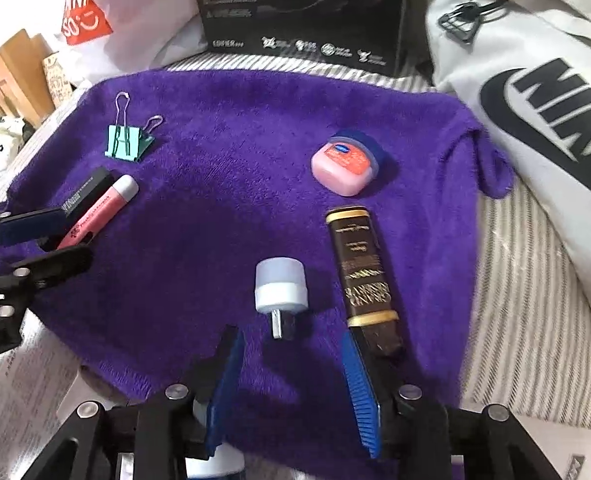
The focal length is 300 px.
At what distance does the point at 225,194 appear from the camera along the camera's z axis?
0.590 feet

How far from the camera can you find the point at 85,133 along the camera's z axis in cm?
22.5

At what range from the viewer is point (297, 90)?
0.632ft

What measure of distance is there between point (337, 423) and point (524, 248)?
154 mm

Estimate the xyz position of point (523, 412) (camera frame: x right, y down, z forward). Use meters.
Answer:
(0.121, 0.088, 0.106)

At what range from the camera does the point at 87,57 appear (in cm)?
24.5

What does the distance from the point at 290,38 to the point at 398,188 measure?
19.6cm

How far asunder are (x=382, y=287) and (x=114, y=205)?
0.570 feet

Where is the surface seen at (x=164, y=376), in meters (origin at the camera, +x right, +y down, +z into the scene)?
(-0.065, 0.067, 0.129)

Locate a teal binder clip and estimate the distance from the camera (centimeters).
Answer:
[128, 142], 20.1 centimeters

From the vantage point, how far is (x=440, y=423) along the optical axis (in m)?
0.058

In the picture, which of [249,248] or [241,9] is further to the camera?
[241,9]

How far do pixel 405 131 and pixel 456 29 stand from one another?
0.333ft

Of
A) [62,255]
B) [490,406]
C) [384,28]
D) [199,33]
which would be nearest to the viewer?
[490,406]

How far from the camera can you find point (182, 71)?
21.2 cm

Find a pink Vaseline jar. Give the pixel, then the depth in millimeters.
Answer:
[346, 162], 161 millimeters

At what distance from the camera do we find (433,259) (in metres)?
0.134

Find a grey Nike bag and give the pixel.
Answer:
(573, 130)

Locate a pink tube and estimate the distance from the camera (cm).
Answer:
[105,208], 17.3 cm

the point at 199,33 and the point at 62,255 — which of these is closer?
the point at 62,255

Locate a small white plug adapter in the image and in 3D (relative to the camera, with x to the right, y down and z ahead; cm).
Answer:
(280, 292), at (-0.6, 2.2, 12.5)

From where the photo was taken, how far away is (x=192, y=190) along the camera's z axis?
0.606 feet

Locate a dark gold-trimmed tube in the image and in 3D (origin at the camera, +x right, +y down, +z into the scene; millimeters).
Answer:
(363, 268), at (32, 13, 139)
